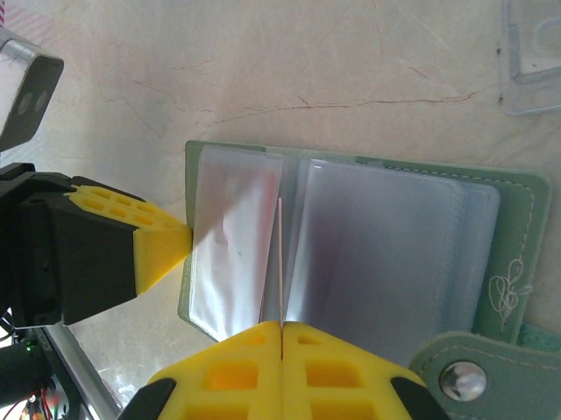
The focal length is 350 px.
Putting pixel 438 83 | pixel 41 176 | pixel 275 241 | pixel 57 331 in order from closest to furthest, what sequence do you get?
pixel 438 83 → pixel 275 241 → pixel 41 176 → pixel 57 331

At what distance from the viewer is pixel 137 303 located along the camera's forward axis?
0.248 meters

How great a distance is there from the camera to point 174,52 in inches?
8.02

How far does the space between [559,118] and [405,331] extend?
0.075 metres

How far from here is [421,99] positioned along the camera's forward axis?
0.113m

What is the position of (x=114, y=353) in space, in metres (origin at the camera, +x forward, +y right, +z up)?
(0.277, -0.131, -0.115)

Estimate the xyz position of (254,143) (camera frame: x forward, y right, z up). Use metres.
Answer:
(0.164, -0.010, 0.032)

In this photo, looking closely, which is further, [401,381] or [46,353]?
[46,353]

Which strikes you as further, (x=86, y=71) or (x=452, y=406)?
(x=86, y=71)

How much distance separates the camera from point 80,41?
0.969 feet

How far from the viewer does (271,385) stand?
2.41 inches

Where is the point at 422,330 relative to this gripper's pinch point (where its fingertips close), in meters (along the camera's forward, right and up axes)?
(0.016, 0.045, -0.003)

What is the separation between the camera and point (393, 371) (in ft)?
0.213

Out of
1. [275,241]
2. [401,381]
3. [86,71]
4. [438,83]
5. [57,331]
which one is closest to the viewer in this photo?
[401,381]

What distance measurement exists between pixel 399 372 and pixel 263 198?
96 millimetres

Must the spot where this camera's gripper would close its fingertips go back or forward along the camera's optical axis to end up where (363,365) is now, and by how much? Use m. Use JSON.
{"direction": "back", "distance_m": 0.025}

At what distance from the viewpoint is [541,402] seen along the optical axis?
8.1 cm

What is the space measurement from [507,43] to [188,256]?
0.563 feet

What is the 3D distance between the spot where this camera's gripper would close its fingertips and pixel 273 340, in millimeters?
16

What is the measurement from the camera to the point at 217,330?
0.173 metres

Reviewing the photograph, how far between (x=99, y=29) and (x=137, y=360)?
0.257 m

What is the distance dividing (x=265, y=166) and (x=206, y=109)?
2.46 inches

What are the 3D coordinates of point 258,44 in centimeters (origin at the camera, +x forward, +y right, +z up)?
(16.0, -0.8, 7.8)

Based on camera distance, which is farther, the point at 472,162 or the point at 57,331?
the point at 57,331

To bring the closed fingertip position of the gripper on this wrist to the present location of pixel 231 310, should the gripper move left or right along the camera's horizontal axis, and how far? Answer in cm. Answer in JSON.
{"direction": "left", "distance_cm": 2.3}

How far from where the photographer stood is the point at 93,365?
12.21 inches

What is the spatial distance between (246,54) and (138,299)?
18.3 cm
